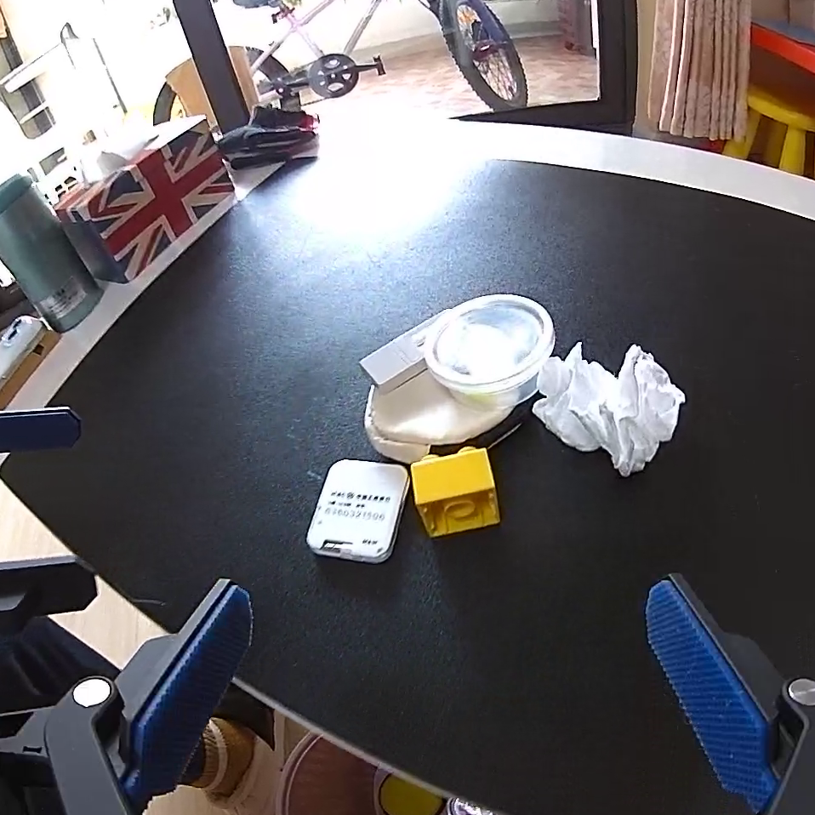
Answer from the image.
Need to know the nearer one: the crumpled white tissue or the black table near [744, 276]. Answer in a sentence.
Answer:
The crumpled white tissue is nearer.
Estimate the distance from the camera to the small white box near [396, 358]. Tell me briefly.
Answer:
About 25.5 centimeters.
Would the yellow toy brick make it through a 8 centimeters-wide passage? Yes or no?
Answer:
Yes
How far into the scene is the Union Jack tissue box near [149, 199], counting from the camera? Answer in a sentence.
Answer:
It's roughly 39.9 centimeters from the lens.
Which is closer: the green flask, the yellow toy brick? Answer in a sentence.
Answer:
The yellow toy brick is closer to the camera.
